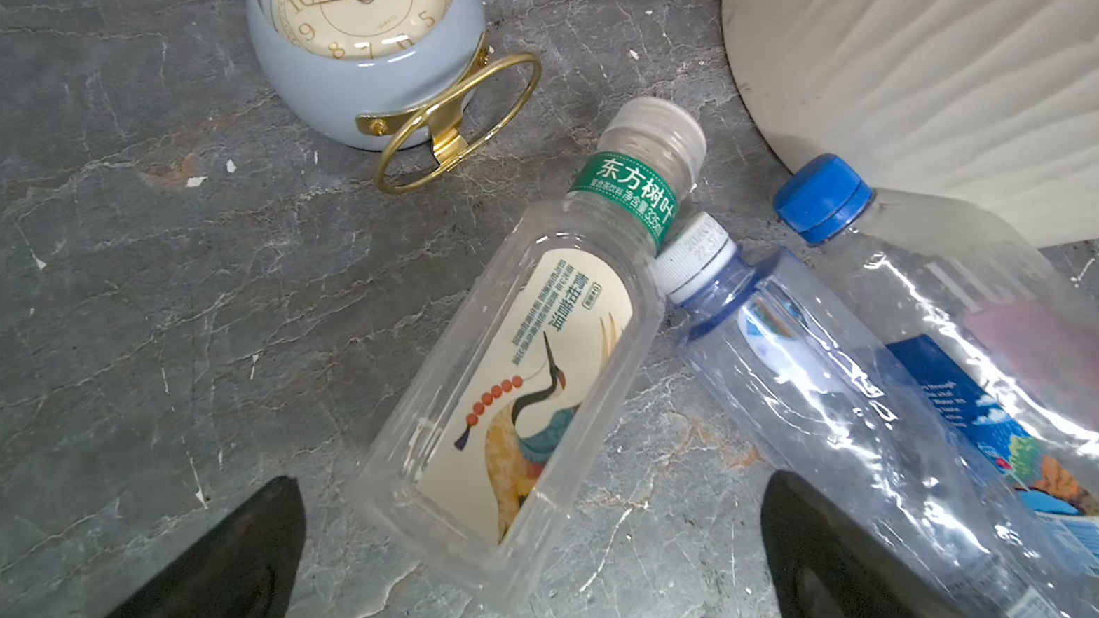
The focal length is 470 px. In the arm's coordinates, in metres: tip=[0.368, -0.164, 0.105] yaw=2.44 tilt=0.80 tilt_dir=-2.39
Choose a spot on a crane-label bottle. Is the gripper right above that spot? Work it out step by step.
Crane-label bottle: pixel (519, 379)
Spot straight below the gripper: (517, 487)
Error right in the picture ≈ -0.001 m
Error up in the picture ≈ 0.026 m
Picture right, in the arm's axes = (cos(yaw), sin(yaw)) = (cos(2.44), sin(2.44)) = (-0.764, 0.645)
Picture up, in the arm's axes = (-sin(yaw), cos(yaw)) = (-0.645, -0.764)
Move = error right × picture right + error up × picture up = -0.001 × (-0.764, 0.645) + 0.026 × (-0.645, -0.764) = (-0.016, -0.021) m
New position = tip + move = (0.368, -0.164) + (-0.016, -0.021) = (0.352, -0.185) m
Length of the move = √((-0.016)² + (-0.021)²) = 0.026 m
Lined up (within 0.02 m)? 0.026 ≥ 0.02, so no
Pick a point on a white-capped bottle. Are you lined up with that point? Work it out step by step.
White-capped bottle: pixel (830, 395)
Spot straight below the gripper: (517, 487)
Error right in the picture ≈ 0.103 m
Error up in the picture ≈ 0.021 m
Picture right, in the arm's axes = (cos(yaw), sin(yaw)) = (cos(2.44), sin(2.44)) = (-0.764, 0.645)
Picture up, in the arm's axes = (-sin(yaw), cos(yaw)) = (-0.645, -0.764)
Move = error right × picture right + error up × picture up = 0.103 × (-0.764, 0.645) + 0.021 × (-0.645, -0.764) = (-0.092, 0.050) m
New position = tip + move = (0.368, -0.164) + (-0.092, 0.050) = (0.276, -0.114) m
Length of the move = √((-0.092)² + 0.050²) = 0.105 m
Lined up (within 0.02 m)? 0.105 ≥ 0.02, so no
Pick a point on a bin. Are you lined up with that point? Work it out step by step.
Bin: pixel (954, 24)
Spot straight below the gripper: (517, 487)
Error right in the picture ≈ 0.130 m
Error up in the picture ≈ 0.120 m
Picture right, in the arm's axes = (cos(yaw), sin(yaw)) = (cos(2.44), sin(2.44)) = (-0.764, 0.645)
Picture up, in the arm's axes = (-sin(yaw), cos(yaw)) = (-0.645, -0.764)
Move = error right × picture right + error up × picture up = 0.130 × (-0.764, 0.645) + 0.120 × (-0.645, -0.764) = (-0.177, -0.008) m
New position = tip + move = (0.368, -0.164) + (-0.177, -0.008) = (0.191, -0.172) m
Length of the move = √((-0.177)² + (-0.008)²) = 0.177 m
Lined up (within 0.02 m)? 0.177 ≥ 0.02, so no
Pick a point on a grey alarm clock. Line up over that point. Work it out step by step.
Grey alarm clock: pixel (364, 24)
Spot straight below the gripper: (517, 487)
Error right in the picture ≈ -0.054 m
Error up in the picture ≈ 0.138 m
Picture right, in the arm's axes = (cos(yaw), sin(yaw)) = (cos(2.44), sin(2.44)) = (-0.764, 0.645)
Picture up, in the arm's axes = (-sin(yaw), cos(yaw)) = (-0.645, -0.764)
Move = error right × picture right + error up × picture up = -0.054 × (-0.764, 0.645) + 0.138 × (-0.645, -0.764) = (-0.048, -0.140) m
New position = tip + move = (0.368, -0.164) + (-0.048, -0.140) = (0.320, -0.304) m
Length of the move = √((-0.048)² + (-0.140)²) = 0.148 m
Lined up before the move (within 0.02 m)? 0.148 ≥ 0.02, so no
